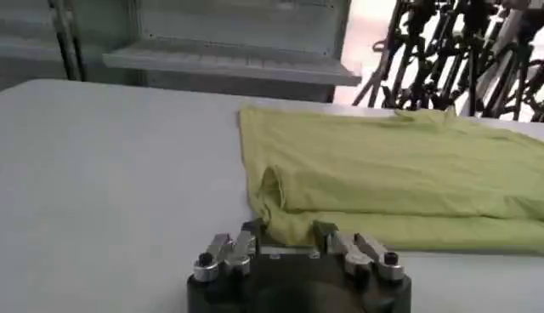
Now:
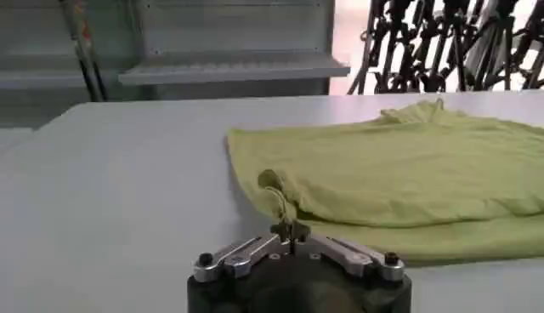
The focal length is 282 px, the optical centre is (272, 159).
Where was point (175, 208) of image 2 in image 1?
[133, 256]
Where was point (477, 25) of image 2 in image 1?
[493, 50]
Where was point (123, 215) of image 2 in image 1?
[44, 262]
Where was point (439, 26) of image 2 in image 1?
[456, 46]
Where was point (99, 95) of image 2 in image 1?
[77, 73]
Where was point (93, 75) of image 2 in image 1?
[71, 50]
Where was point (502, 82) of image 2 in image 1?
[511, 113]
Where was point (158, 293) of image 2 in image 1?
out of view
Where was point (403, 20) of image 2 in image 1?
[421, 35]
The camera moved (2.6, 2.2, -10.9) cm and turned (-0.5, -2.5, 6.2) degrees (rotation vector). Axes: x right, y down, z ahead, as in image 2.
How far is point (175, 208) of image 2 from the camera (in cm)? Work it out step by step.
Match in image 1: (133, 256)
Lens distortion: small
With the camera's turn undone = (133, 256) rotated by (0.5, 2.5, -6.2) degrees = (159, 265)
Shift in y = 265 - 208 = 57 px
Pixels from centre = 265 - 159 = 106 px
Depth = (focal length * move down - pixels from centre * move ahead) / shift = (282 * 2.2 - 106 * (-10.9)) / 57 = (620.4 - (-1155.4)) / 57 = 1775.8 / 57 = 31.2 cm
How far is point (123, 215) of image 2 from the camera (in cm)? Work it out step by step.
Match in image 1: (44, 262)
Lens distortion: small
With the camera's turn undone = (44, 262) rotated by (0.5, 2.5, -6.2) degrees = (76, 278)
Shift in y = 278 - 215 = 63 px
Pixels from centre = 278 - 159 = 119 px
Depth = (focal length * move down - pixels from centre * move ahead) / shift = (282 * 2.2 - 119 * (-10.9)) / 63 = (620.4 - (-1297.1)) / 63 = 1917.5 / 63 = 30.4 cm
